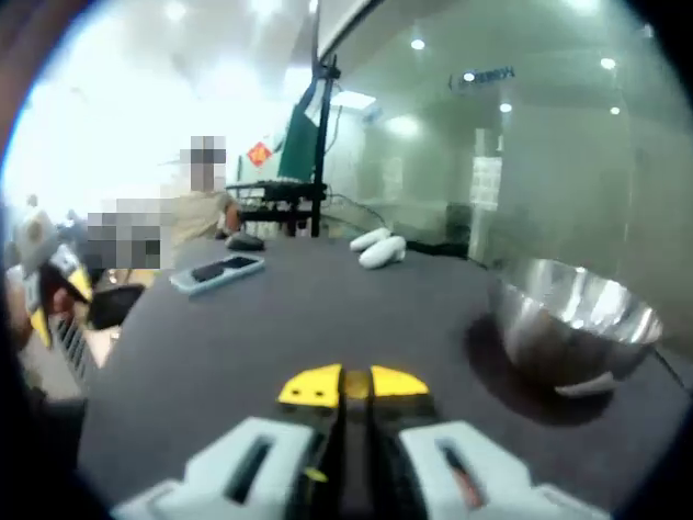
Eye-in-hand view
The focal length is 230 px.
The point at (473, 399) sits 13.5 cm from the camera.
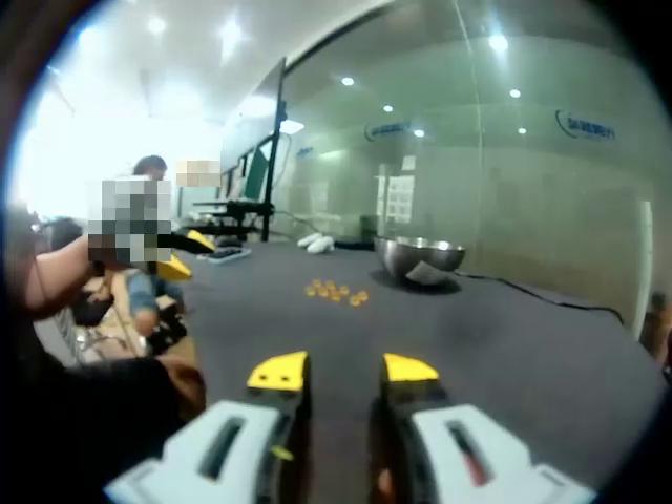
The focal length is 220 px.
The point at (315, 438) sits 9.7 cm from the camera.
